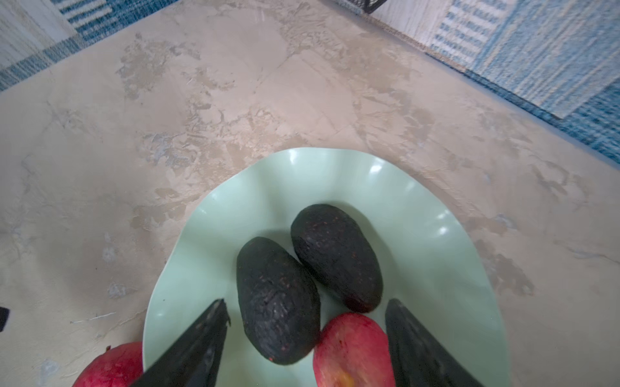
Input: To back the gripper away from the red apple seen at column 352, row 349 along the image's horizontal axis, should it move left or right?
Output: left
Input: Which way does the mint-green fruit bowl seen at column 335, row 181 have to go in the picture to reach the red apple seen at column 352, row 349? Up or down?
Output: down
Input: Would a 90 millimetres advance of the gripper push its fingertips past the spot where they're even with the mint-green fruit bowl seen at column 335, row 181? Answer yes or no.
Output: no
